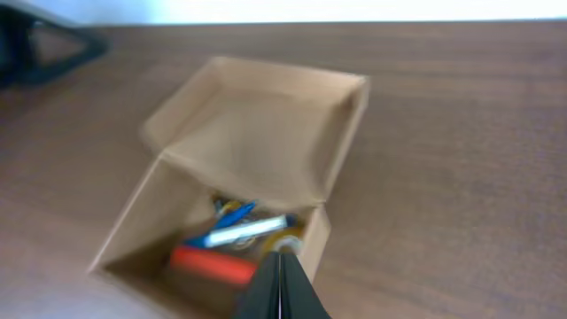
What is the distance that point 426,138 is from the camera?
1.180 ft

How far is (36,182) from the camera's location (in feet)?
1.61

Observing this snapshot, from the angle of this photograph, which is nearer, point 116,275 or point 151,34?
point 116,275

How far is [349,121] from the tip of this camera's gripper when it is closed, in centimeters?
23.8

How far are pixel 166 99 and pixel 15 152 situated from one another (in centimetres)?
31.7

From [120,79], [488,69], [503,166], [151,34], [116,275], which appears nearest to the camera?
[116,275]

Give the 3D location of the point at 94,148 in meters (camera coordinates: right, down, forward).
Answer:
(-0.323, -0.017, 0.494)

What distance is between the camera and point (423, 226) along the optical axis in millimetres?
316

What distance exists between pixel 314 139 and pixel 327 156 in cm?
2.7

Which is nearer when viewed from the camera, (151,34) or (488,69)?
(488,69)

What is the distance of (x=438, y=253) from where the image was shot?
0.30 m

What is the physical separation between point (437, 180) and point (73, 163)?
56.0cm

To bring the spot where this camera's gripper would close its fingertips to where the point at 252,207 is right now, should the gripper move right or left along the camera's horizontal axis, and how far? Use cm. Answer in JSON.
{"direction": "left", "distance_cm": 3.4}

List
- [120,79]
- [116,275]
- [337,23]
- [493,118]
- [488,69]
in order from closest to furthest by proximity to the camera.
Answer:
[116,275], [493,118], [488,69], [337,23], [120,79]

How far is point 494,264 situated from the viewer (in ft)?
0.93

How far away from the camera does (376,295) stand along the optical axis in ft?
0.97

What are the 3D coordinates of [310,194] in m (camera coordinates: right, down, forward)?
(0.027, 0.033, 0.260)

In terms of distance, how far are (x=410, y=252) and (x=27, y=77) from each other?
403mm

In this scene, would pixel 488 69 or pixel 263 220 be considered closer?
pixel 263 220

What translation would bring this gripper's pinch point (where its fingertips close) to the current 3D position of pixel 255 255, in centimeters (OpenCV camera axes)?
(-3.0, 8.1, 24.7)

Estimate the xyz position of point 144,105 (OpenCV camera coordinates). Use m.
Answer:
(-0.243, -0.094, 0.512)

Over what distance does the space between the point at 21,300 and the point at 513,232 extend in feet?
2.02

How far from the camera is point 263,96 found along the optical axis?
35.9 centimetres

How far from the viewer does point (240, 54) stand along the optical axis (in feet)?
1.69

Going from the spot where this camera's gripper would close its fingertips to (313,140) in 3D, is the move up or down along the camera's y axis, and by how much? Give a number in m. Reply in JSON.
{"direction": "up", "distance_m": 0.054}

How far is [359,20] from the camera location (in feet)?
1.58

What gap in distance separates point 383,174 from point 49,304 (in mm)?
471
